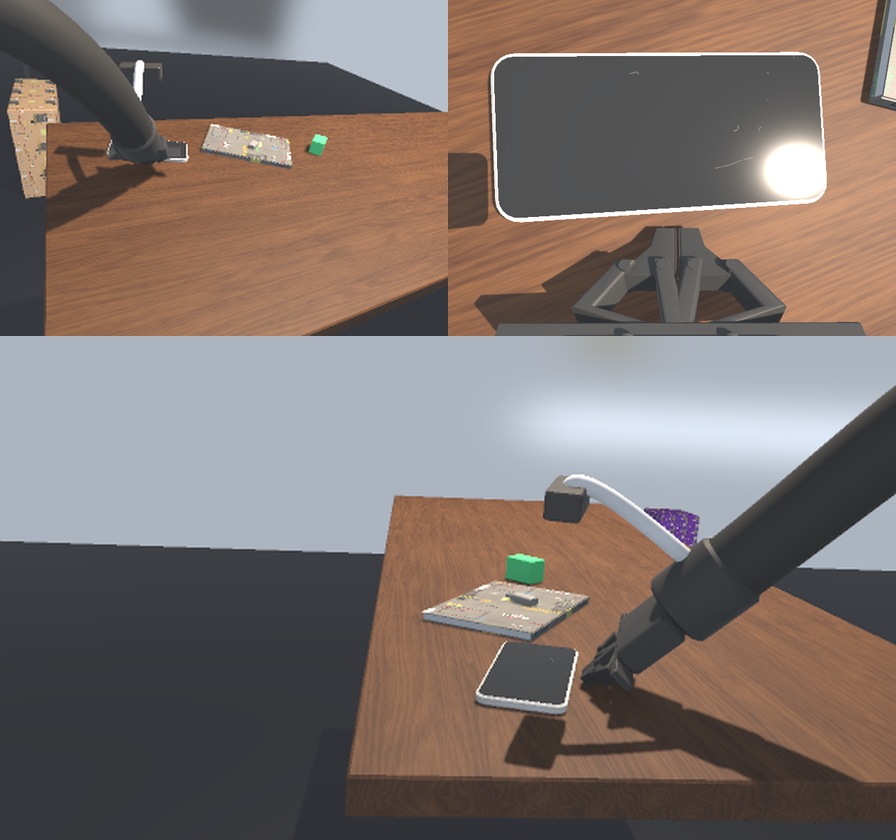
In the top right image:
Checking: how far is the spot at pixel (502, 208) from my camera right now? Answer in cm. 13
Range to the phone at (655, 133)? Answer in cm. 14
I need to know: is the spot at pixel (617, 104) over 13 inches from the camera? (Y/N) N
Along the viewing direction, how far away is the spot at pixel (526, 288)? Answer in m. 0.14
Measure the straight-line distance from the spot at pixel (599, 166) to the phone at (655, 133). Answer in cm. 3
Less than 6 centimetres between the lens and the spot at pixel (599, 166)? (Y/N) N
